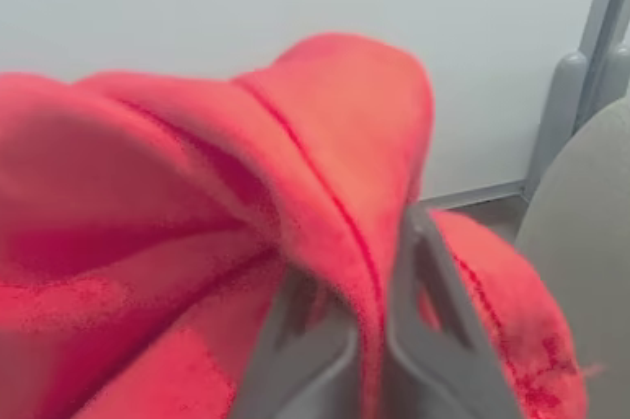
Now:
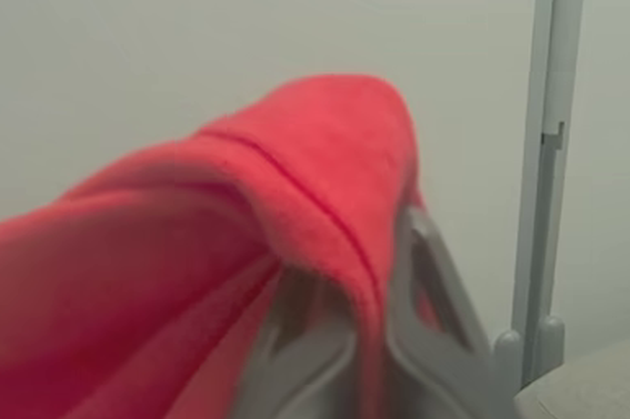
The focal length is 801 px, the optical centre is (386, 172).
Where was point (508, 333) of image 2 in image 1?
[575, 53]
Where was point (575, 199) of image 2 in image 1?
out of view
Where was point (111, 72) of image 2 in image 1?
out of view
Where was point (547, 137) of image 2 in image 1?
out of view
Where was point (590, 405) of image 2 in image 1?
out of view
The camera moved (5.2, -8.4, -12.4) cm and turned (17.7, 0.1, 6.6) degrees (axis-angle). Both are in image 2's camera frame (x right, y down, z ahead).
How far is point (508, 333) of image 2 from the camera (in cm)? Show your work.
Same point in image 1: (575, 53)
Lens distortion: small
Corrected for the turn = (575, 53) rotated by (-17.7, -0.1, -6.6) degrees = (573, 281)
Parallax in x = 573 - 508 = 65 px
Pixels from centre = 573 - 386 = 187 px
Depth = (focal length * move right - pixels from centre * move ahead) / parallax = (801 * 5.2 - 187 * (-12.4)) / 65 = (4165.2 - (-2318.8)) / 65 = 6484 / 65 = 99.8 cm
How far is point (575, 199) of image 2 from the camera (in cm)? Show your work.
Same point in image 1: out of view, so can't triangulate
Depth by eye: about 100.8 cm
